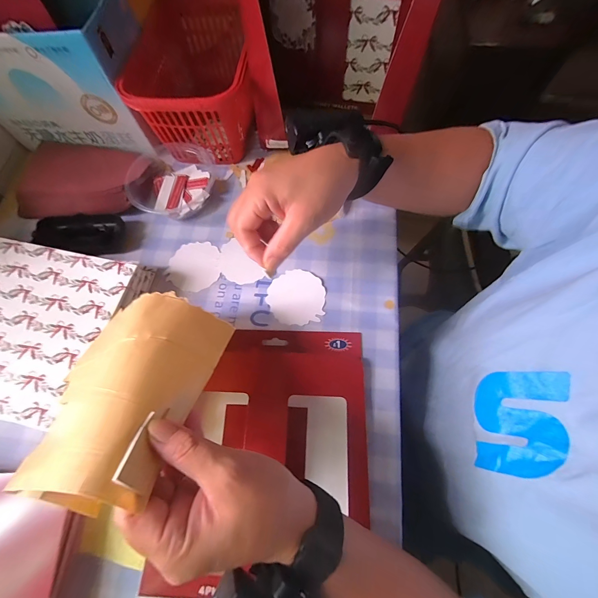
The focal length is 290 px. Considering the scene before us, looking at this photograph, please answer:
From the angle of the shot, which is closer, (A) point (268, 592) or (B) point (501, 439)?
(A) point (268, 592)

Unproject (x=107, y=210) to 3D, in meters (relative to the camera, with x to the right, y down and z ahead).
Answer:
(-0.259, -0.120, 0.396)

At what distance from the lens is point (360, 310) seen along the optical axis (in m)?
0.344

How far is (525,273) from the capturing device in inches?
10.36

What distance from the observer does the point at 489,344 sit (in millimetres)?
253

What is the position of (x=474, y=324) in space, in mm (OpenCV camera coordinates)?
(176, 25, 294)

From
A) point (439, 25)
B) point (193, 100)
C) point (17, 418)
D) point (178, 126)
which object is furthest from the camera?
point (439, 25)

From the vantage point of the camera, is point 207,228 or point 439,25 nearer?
point 207,228

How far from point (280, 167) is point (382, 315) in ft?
0.650

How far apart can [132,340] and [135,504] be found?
0.366ft

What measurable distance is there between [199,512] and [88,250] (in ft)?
1.178

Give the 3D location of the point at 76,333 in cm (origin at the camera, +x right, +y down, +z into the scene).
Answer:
(-22.7, 3.6, 29.8)

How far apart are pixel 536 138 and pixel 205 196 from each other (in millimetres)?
365

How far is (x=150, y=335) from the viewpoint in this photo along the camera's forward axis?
0.754 ft

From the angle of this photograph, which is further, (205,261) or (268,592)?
(205,261)

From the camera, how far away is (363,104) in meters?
0.442

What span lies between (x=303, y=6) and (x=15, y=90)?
0.376 metres

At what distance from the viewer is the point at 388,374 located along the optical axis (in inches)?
12.42

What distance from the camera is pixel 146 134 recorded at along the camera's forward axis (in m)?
0.412

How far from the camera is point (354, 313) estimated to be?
34.3cm

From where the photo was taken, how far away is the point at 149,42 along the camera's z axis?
0.400 metres

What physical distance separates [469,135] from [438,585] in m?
0.392

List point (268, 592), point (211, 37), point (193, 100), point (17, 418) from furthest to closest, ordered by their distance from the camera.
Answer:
point (211, 37) > point (193, 100) > point (17, 418) > point (268, 592)
